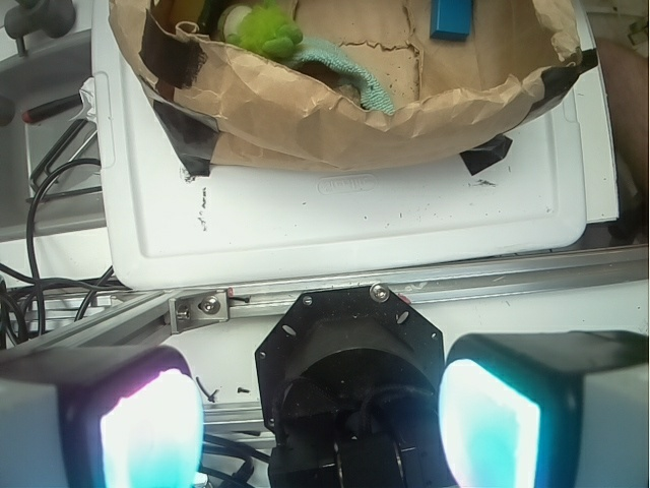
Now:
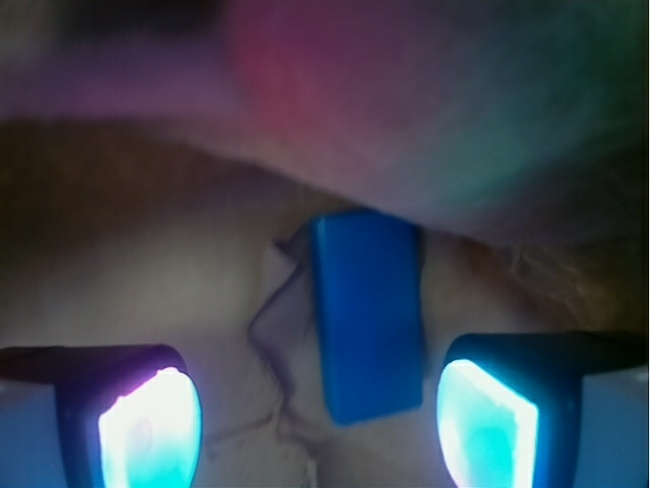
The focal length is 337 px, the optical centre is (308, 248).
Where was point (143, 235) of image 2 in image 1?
out of view
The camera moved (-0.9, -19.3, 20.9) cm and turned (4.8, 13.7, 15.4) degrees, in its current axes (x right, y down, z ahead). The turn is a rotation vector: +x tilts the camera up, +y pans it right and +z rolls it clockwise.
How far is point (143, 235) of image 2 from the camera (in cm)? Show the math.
In image 1: out of view, so can't triangulate
Depth ~ 9.1 cm
